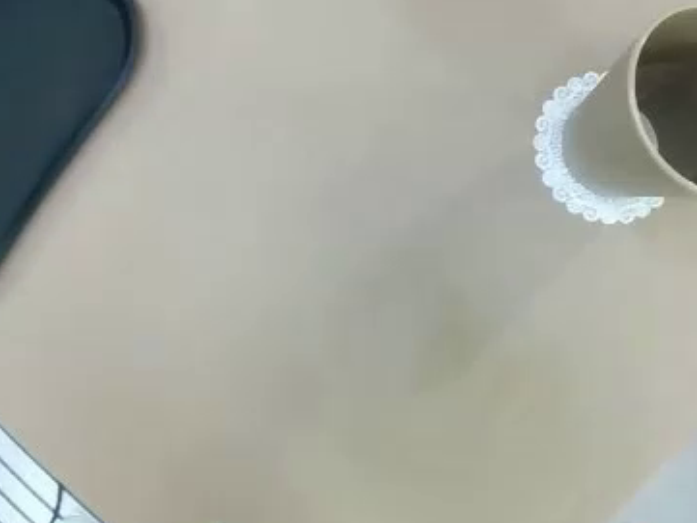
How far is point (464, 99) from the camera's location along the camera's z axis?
42.6cm

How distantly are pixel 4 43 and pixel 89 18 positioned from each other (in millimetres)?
69

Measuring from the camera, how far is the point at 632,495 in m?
0.426

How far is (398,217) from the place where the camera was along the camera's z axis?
43.0 cm

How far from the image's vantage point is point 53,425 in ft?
1.471

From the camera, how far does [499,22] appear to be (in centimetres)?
42.4

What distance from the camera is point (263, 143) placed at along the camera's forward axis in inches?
17.09

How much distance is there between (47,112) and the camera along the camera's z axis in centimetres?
43.9

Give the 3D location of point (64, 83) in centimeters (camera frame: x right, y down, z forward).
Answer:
(-19.3, -12.6, 43.8)

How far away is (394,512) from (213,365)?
154mm

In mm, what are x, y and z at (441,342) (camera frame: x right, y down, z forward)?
(58, 51, 431)

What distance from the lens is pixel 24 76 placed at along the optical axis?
1.443 feet

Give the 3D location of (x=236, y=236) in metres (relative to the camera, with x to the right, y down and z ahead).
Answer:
(-0.071, -0.017, 0.437)

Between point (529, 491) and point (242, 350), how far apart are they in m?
0.211

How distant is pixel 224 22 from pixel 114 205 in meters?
0.140

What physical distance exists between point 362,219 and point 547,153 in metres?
0.124

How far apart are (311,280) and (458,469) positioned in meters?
0.155

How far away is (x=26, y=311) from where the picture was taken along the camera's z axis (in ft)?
1.468
